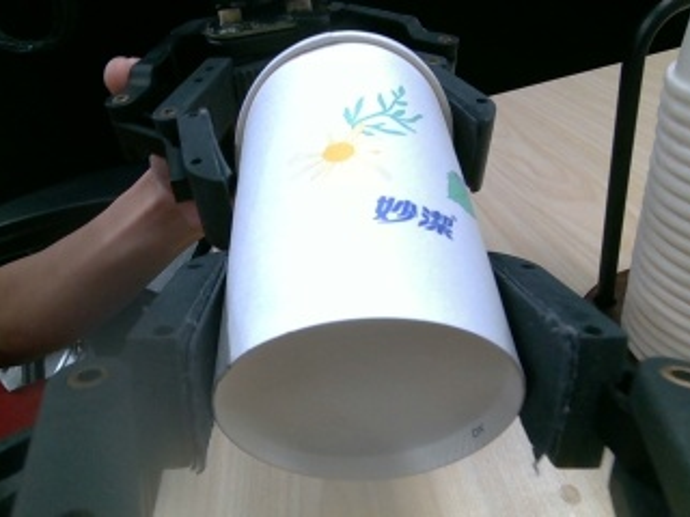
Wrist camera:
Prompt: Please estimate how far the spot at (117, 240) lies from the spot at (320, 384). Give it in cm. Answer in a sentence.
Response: The straight-line distance between the spot at (117, 240) and the spot at (320, 384) is 23.9 centimetres.

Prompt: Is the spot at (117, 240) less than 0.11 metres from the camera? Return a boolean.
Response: false

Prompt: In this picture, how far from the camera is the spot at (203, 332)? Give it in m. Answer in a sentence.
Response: Along the camera's viewing axis, the spot at (203, 332) is 0.067 metres out.

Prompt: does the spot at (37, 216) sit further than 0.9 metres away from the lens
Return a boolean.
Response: false

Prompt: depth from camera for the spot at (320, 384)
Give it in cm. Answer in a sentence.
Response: The range from the camera to the spot at (320, 384) is 6.6 centimetres.

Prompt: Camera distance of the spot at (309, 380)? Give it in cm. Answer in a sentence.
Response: The spot at (309, 380) is at a depth of 6.5 centimetres.

